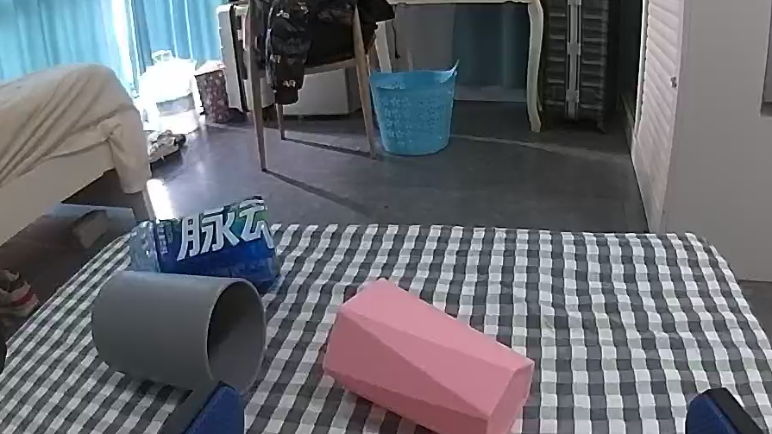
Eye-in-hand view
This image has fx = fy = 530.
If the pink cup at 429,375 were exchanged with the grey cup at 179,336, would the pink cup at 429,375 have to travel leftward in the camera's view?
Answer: yes
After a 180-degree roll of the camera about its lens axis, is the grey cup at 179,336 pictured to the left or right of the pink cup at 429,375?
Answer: right
